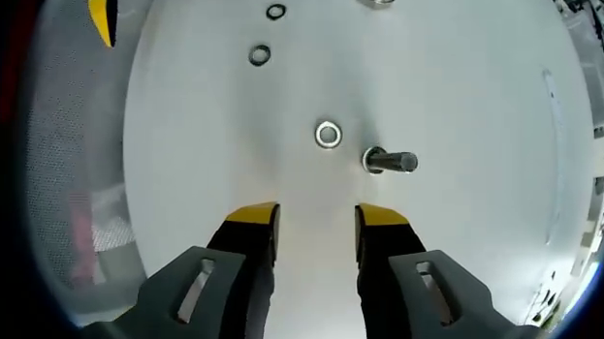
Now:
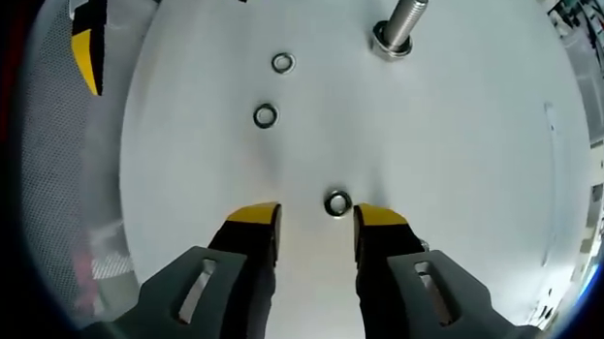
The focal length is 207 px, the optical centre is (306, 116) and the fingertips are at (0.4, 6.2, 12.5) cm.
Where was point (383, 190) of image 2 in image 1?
[372, 125]
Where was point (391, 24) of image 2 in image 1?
out of view
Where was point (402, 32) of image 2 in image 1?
out of view
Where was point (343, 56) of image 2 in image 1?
[331, 5]
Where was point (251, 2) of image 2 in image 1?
out of view
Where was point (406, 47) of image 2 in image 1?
out of view
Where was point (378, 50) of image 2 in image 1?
out of view
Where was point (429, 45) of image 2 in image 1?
out of view
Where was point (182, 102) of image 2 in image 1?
[185, 52]
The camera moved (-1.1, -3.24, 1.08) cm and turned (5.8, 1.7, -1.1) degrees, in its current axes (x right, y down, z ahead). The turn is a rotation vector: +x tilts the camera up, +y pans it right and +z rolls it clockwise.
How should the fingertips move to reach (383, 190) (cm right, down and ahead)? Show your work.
Match in image 1: (372, 125)
Lens distortion: too large to triangulate
Estimated depth ≈ 13.2 cm
Right of the camera ≈ 5.4 cm
Down from the camera ≈ 5.2 cm
Offset = (right, down, depth) - fingertips = (5.4, 5.2, 13.2) - (0.4, 6.2, 12.5) = (5.0, -1.0, 0.7) cm
Would closing now pinch that exact spot? maybe
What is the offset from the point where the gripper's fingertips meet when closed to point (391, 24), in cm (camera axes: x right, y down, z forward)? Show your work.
Match in image 1: out of view, so can't triangulate
Estimated depth ≈ 13.5 cm
Right of the camera ≈ 6.3 cm
Down from the camera ≈ -6.9 cm
Offset = (right, down, depth) - fingertips = (6.3, -6.9, 13.5) - (0.4, 6.2, 12.5) = (5.9, -13.1, 1.0) cm
Would closing now pinch that exact spot? no
